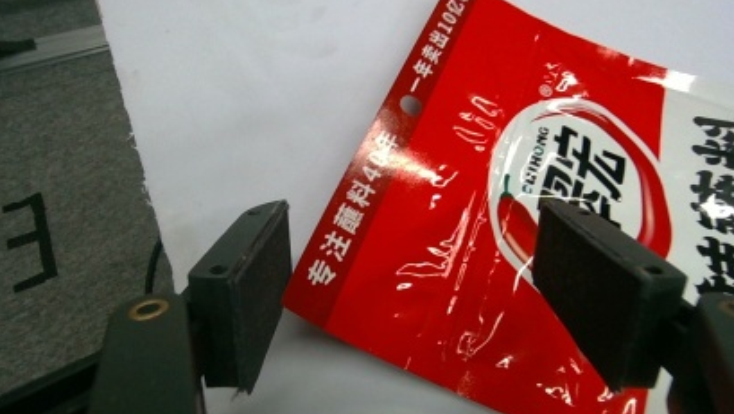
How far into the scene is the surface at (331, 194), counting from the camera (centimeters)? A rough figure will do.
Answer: 14 cm
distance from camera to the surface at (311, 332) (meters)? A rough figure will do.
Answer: 0.11 m
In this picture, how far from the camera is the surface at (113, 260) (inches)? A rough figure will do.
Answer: 31 in
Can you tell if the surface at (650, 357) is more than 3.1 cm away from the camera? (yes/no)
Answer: yes
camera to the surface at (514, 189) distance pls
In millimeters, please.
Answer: 135 mm
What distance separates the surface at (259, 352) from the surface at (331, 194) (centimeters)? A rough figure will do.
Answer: 7 cm
